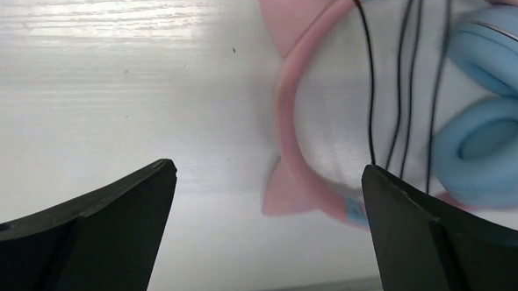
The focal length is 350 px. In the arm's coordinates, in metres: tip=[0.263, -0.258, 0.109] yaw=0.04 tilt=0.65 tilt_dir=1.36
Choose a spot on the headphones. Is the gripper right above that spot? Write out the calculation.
Headphones: at (290, 102)
Going straight down, the gripper lands at: (247, 119)
Gap right in the image: about 0.029 m
Gap up in the image: about 0.013 m
Image right, in the arm's axes = (cos(yaw), sin(yaw)) = (cos(0.04), sin(0.04)) = (0.999, 0.040)
Image up, in the arm's axes = (-sin(yaw), cos(yaw)) = (-0.040, 0.999)
Move = gap right * image right + gap up * image up = 0.029 * (0.999, 0.040) + 0.013 * (-0.040, 0.999) = (0.028, 0.014) m
Target = tip + move = (0.263, -0.258) + (0.028, 0.014) = (0.291, -0.244) m
Distance to move = sqrt(0.028^2 + 0.014^2) = 0.031 m
Lined up (within 0.02 m)? 0.031 >= 0.02, so no
